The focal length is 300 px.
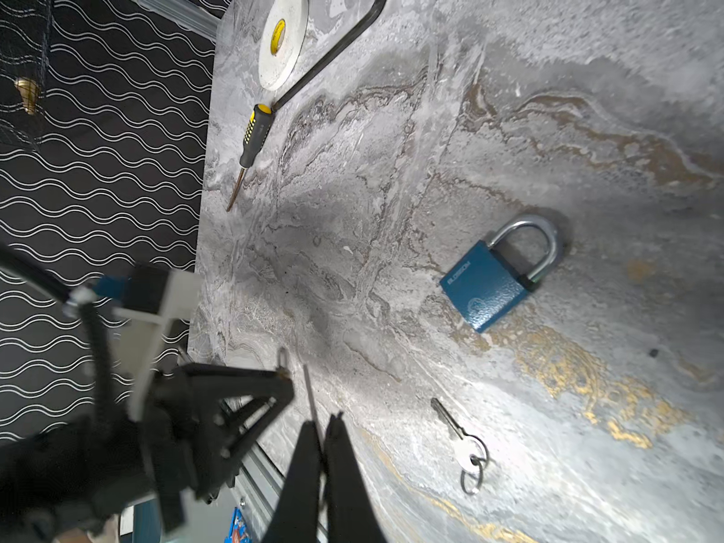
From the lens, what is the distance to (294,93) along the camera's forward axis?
0.363m

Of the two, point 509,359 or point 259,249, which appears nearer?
point 509,359

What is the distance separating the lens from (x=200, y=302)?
1.957ft

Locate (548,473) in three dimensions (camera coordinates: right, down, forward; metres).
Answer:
(0.090, 0.093, 0.165)

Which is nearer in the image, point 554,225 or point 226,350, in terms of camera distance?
point 554,225

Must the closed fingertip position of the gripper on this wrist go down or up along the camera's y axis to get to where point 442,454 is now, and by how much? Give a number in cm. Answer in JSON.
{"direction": "down", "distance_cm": 6.1}

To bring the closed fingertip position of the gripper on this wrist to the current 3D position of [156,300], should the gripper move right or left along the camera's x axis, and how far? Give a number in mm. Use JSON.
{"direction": "left", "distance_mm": 121}

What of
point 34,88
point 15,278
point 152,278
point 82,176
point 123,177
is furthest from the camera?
point 123,177

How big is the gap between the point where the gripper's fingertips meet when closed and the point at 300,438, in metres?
0.013

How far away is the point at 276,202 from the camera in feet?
1.259

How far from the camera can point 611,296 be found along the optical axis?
152 millimetres

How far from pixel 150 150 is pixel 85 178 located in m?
0.139

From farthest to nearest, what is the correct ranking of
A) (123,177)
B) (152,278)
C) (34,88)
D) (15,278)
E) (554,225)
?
(123,177) → (15,278) → (34,88) → (152,278) → (554,225)

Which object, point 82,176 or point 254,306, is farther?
point 82,176

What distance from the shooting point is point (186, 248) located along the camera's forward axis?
0.688m

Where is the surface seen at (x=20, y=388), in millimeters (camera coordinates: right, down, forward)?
(-644, 208, 496)

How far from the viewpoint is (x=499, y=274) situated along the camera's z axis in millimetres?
172

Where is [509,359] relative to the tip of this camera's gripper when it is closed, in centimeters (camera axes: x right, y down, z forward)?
(9.3, -0.3, 8.6)

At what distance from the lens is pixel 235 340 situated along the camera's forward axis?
454 mm

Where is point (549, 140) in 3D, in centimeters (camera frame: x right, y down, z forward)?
(9.7, -6.5, 17.2)

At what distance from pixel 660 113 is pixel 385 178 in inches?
6.01

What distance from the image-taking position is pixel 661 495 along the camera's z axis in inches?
5.49

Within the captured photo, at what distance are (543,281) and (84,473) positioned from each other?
26.6cm

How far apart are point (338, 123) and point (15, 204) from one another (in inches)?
24.91

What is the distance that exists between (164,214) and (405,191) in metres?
0.645

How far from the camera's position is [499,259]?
0.576 ft

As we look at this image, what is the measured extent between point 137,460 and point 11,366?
61.2cm
